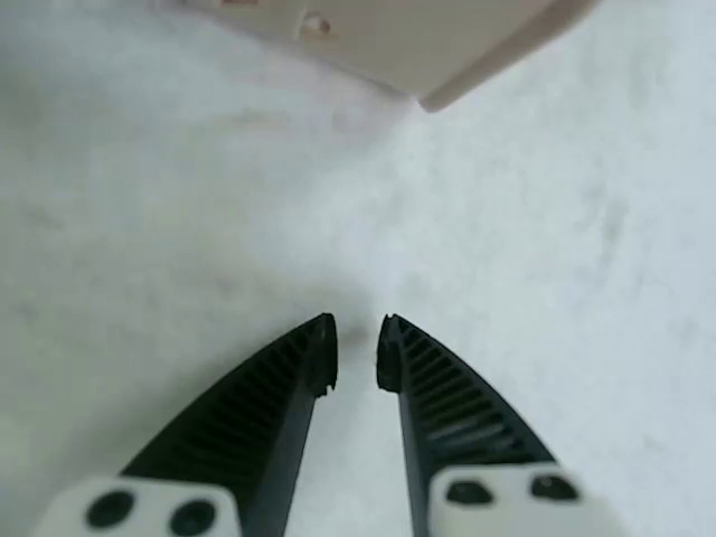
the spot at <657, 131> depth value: 17 centimetres.
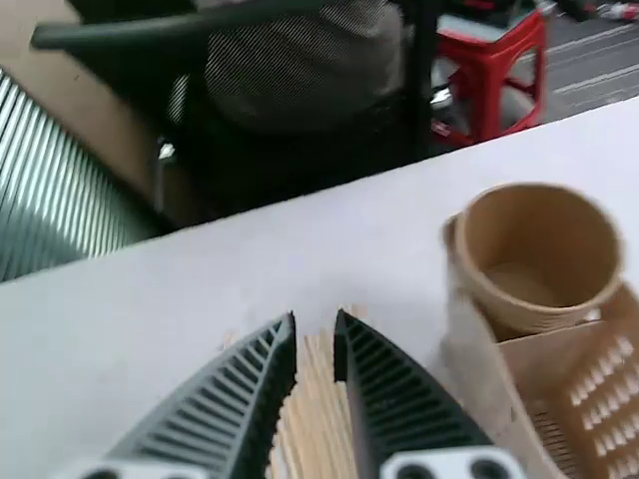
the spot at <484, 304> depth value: 24 centimetres.
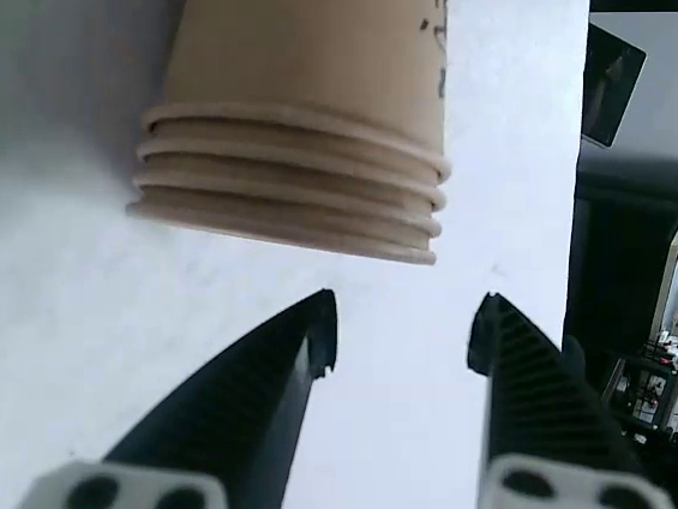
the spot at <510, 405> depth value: 10 centimetres.
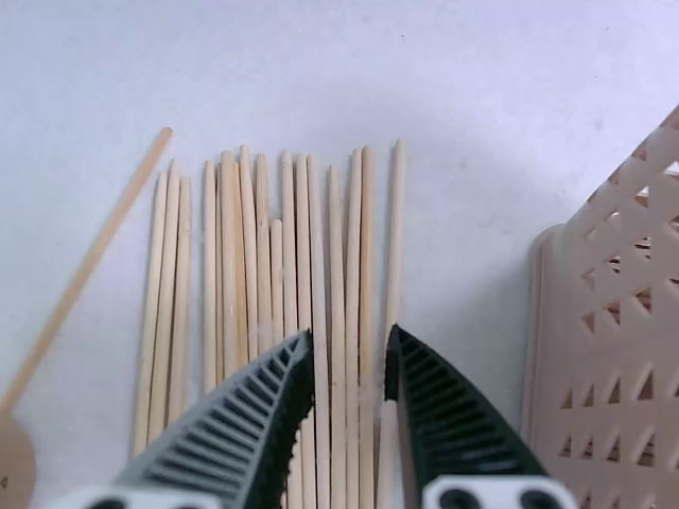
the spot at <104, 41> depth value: 24 centimetres.
